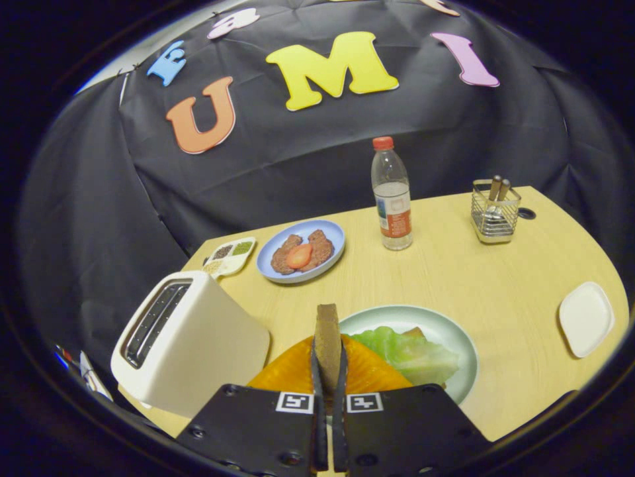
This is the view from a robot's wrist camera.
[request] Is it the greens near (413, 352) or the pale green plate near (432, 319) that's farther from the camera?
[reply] The pale green plate.
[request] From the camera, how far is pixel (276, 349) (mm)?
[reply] About 284 mm.
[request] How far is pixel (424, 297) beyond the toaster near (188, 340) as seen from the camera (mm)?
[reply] About 128 mm.
